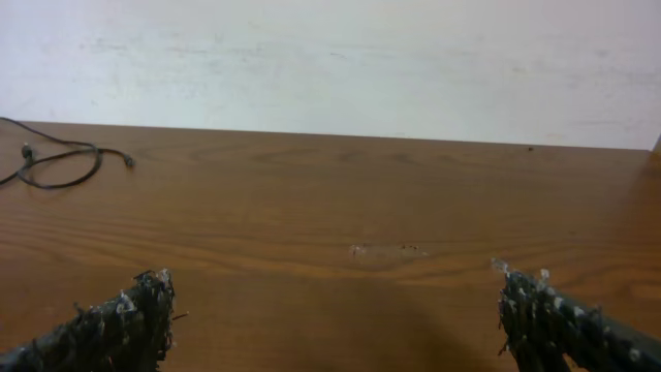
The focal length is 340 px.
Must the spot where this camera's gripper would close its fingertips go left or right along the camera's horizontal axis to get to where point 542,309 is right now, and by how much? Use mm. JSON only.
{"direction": "right", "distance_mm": 49}

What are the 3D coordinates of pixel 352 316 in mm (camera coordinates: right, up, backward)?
(22, -114, -287)

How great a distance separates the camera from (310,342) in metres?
0.265

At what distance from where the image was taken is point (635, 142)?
0.593m

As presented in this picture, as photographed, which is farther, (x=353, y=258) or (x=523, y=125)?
(x=523, y=125)

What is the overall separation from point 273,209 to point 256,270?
103 mm

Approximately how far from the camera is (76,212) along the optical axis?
1.313 ft

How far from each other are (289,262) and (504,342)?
269 millimetres

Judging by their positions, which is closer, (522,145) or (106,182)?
(106,182)

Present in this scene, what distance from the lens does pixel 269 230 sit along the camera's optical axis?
38.2 centimetres

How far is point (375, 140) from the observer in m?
0.602

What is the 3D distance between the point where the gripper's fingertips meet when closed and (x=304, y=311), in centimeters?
21.0

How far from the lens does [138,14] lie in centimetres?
53.5

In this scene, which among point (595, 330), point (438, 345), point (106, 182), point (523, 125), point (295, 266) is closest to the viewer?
point (595, 330)

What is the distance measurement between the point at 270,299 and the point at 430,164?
341 millimetres

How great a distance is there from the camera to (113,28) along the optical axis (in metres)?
0.547

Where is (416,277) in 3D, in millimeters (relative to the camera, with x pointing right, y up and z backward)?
(88, -91, -327)

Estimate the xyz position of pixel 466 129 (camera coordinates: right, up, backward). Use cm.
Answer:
(24.9, 9.8, -59.9)

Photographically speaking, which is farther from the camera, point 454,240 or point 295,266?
point 454,240

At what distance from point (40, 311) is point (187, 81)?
417mm

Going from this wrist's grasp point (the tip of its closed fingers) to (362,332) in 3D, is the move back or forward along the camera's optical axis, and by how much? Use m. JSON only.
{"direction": "forward", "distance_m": 0.180}

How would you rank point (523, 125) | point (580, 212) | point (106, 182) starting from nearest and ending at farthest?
point (580, 212)
point (106, 182)
point (523, 125)

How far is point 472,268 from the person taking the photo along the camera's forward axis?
33.9 cm

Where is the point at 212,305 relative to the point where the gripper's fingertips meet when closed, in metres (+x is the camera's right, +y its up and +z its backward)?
(-0.101, -0.071, -0.198)

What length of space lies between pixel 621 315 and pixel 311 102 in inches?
19.23

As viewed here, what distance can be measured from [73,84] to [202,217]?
426 millimetres

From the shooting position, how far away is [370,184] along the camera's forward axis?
473mm
